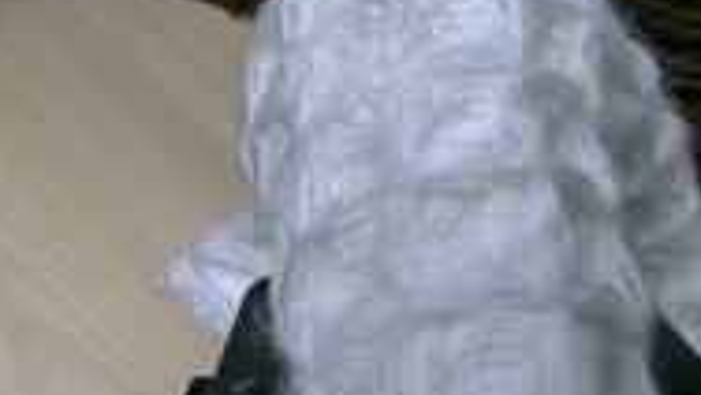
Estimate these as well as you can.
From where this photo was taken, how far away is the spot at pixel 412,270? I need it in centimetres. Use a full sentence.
From where the picture was taken, the spot at pixel 412,270 is about 6.6 cm away.
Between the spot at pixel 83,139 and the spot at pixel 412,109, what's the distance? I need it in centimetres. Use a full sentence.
Taking depth into account, the spot at pixel 83,139 and the spot at pixel 412,109 are 17.4 cm apart.
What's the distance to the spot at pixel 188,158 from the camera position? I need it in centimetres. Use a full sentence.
Looking through the camera, the spot at pixel 188,158 is about 21.7 cm away.
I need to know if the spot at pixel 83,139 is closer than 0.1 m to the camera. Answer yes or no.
no
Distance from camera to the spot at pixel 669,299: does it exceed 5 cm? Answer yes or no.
yes
